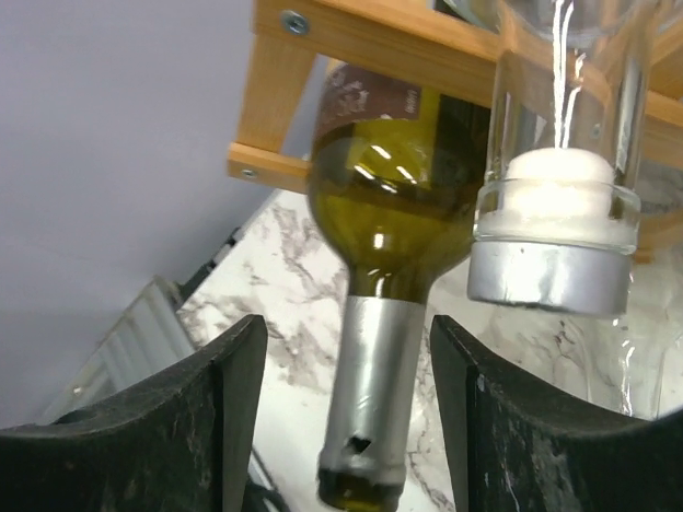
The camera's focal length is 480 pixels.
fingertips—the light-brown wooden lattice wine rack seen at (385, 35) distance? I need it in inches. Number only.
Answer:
3.3
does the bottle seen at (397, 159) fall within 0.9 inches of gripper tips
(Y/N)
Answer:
N
